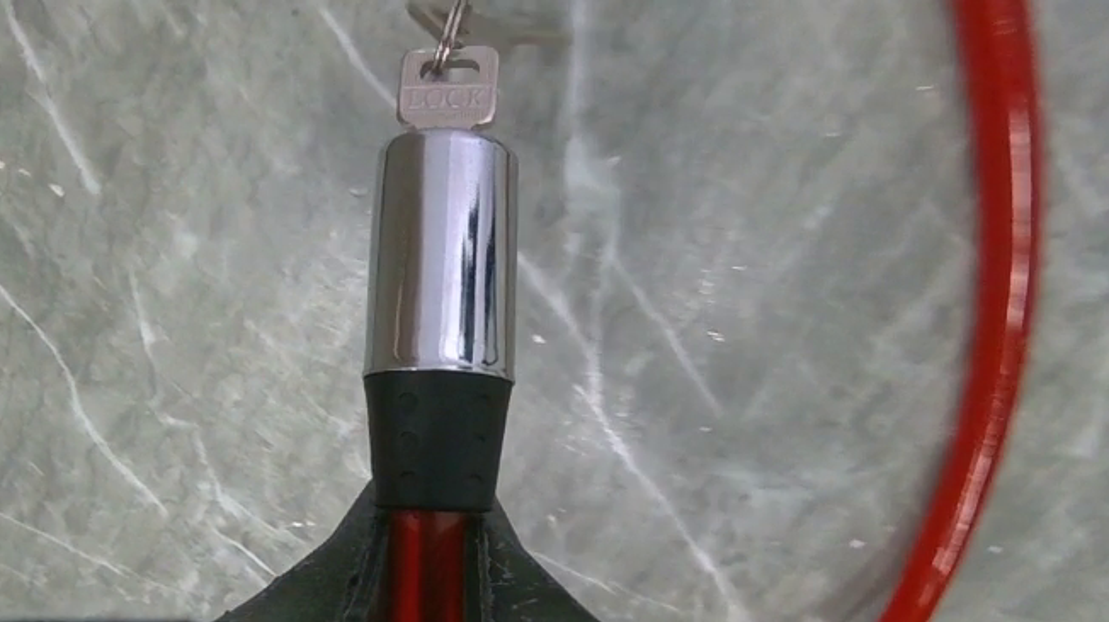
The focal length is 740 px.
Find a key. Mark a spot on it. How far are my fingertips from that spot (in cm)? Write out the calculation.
Where the fingertips would meet: pixel (440, 498), depth ≈ 14.9 cm
Key: pixel (444, 101), depth ≈ 11.7 cm
Ahead = object depth - fingertip depth = 11.7 - 14.9 = -3.2 cm
Right of the fingertips ≈ 0.2 cm
Down from the fingertips ≈ -6.7 cm
Straight-line distance = √(ahead² + right² + down²) = √((-3.2)² + 0.2² + (-6.7)²) = 7.4 cm
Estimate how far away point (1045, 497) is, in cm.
22.5
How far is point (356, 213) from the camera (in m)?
0.20
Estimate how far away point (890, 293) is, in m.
0.20
